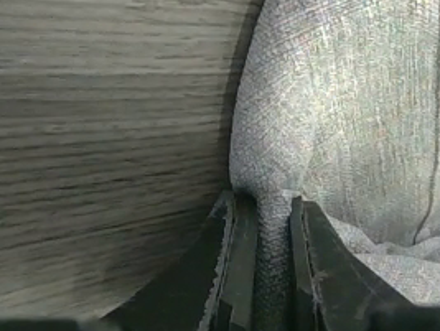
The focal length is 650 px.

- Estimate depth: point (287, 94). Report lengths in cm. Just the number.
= 13.9
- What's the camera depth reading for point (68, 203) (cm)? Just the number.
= 12.2
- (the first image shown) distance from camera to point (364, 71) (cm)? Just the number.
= 15.5
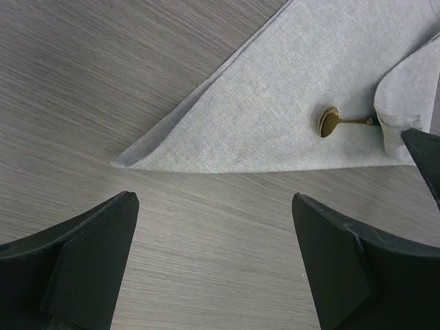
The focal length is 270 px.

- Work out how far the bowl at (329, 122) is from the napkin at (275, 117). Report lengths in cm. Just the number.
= 7.7
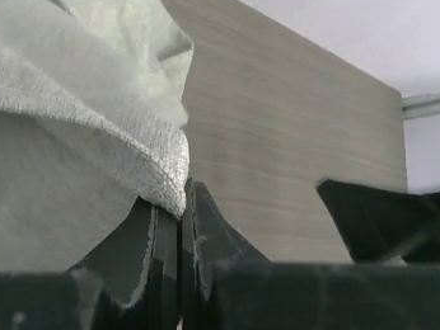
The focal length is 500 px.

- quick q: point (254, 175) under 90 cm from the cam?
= yes
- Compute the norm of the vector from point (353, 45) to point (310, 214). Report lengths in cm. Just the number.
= 24.4
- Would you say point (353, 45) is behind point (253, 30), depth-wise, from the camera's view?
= yes
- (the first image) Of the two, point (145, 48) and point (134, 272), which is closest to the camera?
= point (145, 48)
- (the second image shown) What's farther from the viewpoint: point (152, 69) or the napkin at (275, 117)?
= napkin at (275, 117)
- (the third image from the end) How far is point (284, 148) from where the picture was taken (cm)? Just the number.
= 14.3
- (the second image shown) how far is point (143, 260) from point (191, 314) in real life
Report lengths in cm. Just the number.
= 9.6
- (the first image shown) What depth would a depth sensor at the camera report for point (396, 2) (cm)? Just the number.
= 14.8
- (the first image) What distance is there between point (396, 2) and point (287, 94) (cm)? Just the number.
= 3.7
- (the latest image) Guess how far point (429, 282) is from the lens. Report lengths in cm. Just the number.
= 3.6
